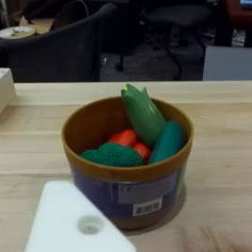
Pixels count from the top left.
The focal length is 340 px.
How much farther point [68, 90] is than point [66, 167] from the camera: 193 millimetres.
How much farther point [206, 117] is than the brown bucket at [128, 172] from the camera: 257 millimetres.
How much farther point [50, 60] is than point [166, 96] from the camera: 433 millimetres.
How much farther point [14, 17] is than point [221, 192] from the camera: 2792 millimetres.
